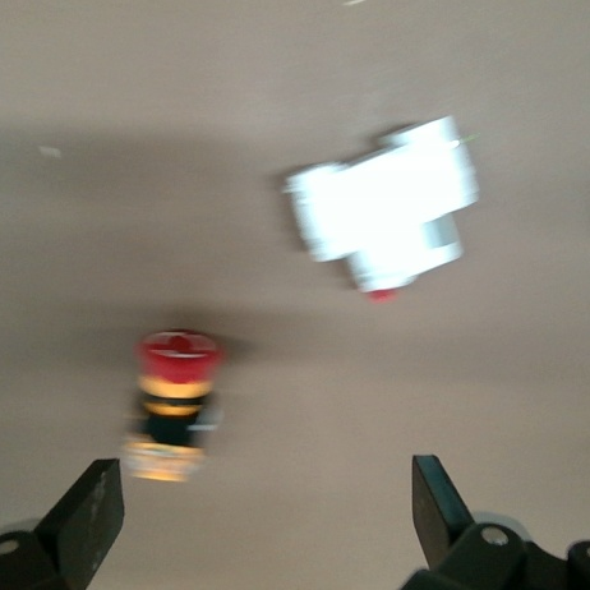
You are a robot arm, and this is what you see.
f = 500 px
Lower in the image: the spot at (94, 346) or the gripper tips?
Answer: The gripper tips
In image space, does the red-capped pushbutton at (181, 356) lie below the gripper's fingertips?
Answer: No
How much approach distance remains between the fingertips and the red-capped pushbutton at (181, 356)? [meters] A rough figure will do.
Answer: 0.09 meters
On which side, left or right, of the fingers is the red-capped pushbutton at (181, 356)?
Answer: Left
